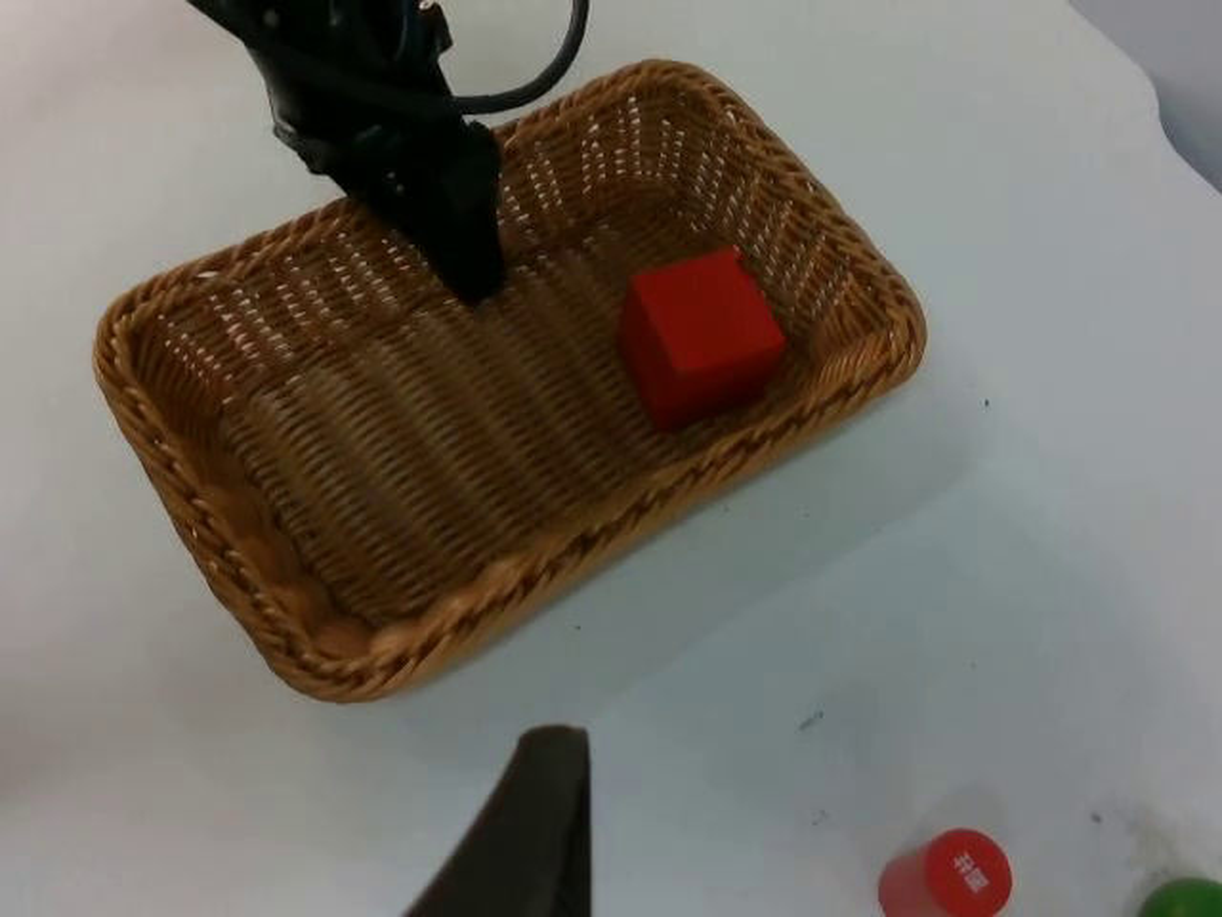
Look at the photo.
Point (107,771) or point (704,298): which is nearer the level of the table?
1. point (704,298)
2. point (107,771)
2
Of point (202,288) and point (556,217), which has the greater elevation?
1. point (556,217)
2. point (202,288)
2
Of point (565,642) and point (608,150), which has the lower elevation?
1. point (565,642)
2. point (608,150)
1
